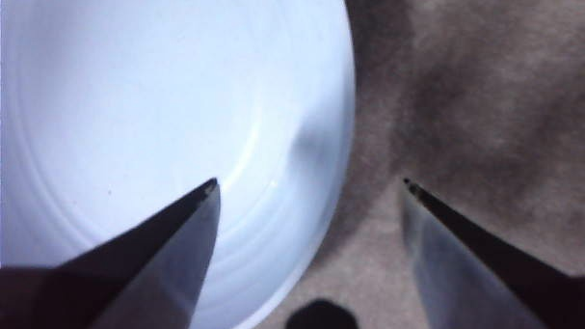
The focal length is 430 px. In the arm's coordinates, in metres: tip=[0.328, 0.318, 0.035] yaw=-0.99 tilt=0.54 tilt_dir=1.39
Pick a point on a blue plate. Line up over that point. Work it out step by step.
Blue plate: at (146, 68)
Going straight down, the gripper lands at: (315, 189)
Gap right in the picture ≈ -0.082 m
Gap up in the picture ≈ 0.039 m
Picture right, in the arm's axes = (cos(yaw), sin(yaw)) = (cos(-0.99), sin(-0.99)) = (0.549, -0.836)
Picture up, in the arm's axes = (-sin(yaw), cos(yaw)) = (0.836, 0.549)
Move = gap right × picture right + gap up × picture up = -0.082 × (0.549, -0.836) + 0.039 × (0.836, 0.549) = (-0.012, 0.090) m
New position = tip + move = (0.328, 0.318) + (-0.012, 0.090) = (0.316, 0.408) m
Distance to move = √((-0.012)² + 0.090²) = 0.091 m
Lined up to begin with (within 0.02 m)? 0.091 ≥ 0.02, so no
